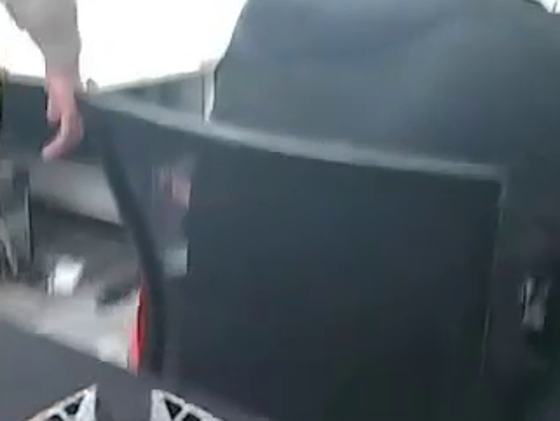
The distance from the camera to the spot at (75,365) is 55.8 centimetres.
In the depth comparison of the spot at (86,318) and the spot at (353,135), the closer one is the spot at (353,135).
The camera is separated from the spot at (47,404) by 51.6 centimetres.
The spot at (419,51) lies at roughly 65.7 centimetres from the camera.
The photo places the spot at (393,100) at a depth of 66.3 centimetres.
